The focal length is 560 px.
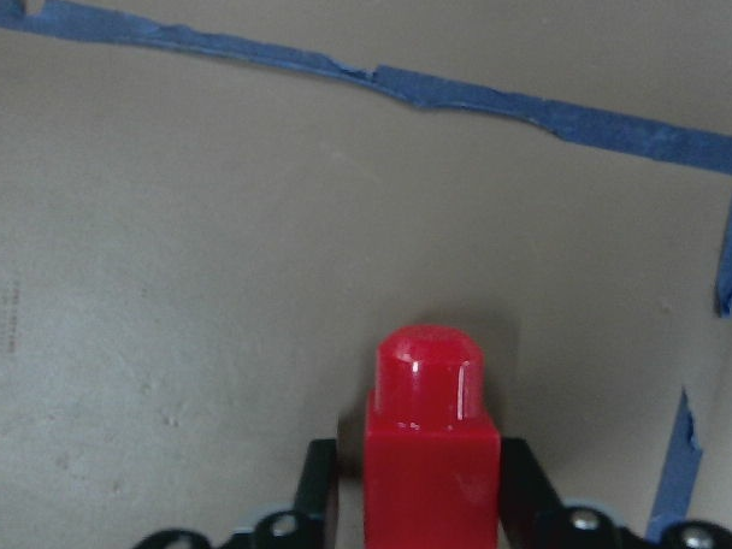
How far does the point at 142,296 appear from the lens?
156mm

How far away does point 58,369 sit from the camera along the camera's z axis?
0.159 meters

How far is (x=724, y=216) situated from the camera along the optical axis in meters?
0.150

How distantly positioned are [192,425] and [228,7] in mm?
115

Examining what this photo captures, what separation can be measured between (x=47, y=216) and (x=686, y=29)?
17.8cm

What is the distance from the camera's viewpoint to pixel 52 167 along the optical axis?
0.153 m

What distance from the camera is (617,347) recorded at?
6.07 inches

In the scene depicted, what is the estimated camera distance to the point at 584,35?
0.145 meters

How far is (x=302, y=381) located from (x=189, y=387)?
0.032m

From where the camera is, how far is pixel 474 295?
15.4 centimetres

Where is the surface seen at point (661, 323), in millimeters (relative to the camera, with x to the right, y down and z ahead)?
(82, 13, 153)

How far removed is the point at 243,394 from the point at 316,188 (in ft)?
0.201

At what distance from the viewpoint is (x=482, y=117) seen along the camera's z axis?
0.148 m

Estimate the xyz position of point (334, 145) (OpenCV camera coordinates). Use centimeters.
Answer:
(-0.9, -3.5, 15.0)

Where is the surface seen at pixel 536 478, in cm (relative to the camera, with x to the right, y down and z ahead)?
(4.0, 4.8, 13.0)

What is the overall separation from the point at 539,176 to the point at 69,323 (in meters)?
0.136

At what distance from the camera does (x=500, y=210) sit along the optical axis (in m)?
0.151
